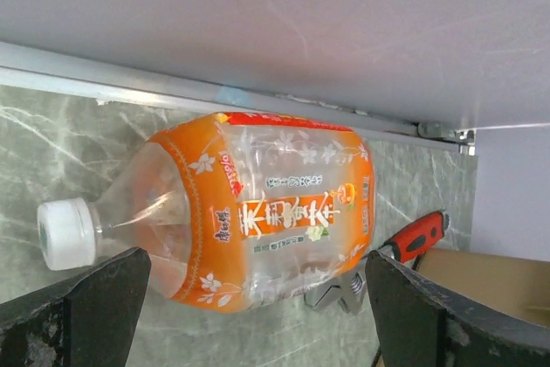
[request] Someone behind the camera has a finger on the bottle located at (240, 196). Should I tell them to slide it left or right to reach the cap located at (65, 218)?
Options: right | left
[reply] left
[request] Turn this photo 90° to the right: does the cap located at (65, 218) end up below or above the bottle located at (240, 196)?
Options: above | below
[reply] above
